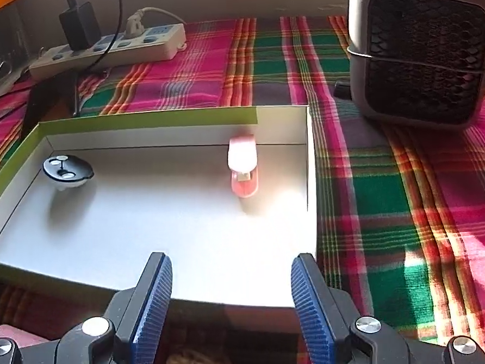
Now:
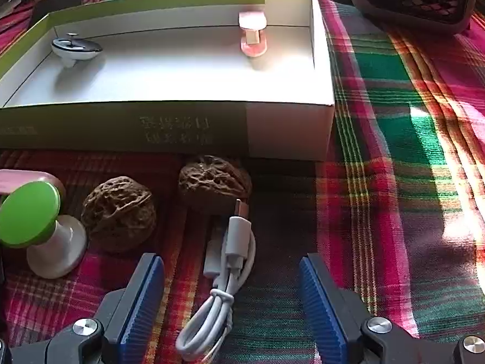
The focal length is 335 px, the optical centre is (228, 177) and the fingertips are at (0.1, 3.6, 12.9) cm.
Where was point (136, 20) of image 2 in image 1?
[128, 136]
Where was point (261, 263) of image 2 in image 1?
out of view
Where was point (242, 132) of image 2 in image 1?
[222, 316]
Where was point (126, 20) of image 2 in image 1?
[118, 136]
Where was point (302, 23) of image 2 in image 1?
[297, 141]
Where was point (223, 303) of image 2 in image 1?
out of view
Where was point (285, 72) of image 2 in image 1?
[277, 217]
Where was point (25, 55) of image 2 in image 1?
[18, 172]
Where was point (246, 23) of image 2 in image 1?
[235, 163]
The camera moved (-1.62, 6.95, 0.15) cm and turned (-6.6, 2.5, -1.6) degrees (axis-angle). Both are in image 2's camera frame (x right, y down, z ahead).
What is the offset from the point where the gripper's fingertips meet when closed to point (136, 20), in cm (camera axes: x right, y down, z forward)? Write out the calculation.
Match in image 1: (128, 136)
Lens distortion: too large to triangulate
Estimated depth ≈ 26.1 cm
Right of the camera ≈ -8.0 cm
Down from the camera ≈ -13.6 cm
From the fingertips = (right, down, depth) − fingertips = (-8.0, -13.6, 26.1) − (0.1, 3.6, 12.9) = (-8.1, -17.2, 13.2) cm
Between the fingers? no
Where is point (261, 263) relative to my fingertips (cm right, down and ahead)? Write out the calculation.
Match in image 1: out of view, so can't triangulate
Estimated depth ≈ 13.2 cm
Right of the camera = (x − centre x) × depth / focal length = (261 − 228) × 13.2 / 335 = 1.3 cm
Down from the camera = (y − centre y) × depth / focal length = (263 − 177) × 13.2 / 335 = 3.4 cm
From the fingertips = (right, down, depth) − fingertips = (1.3, 3.4, 13.2) − (0.1, 3.6, 12.9) = (1.2, -0.2, 0.3) cm
Between the fingers? yes
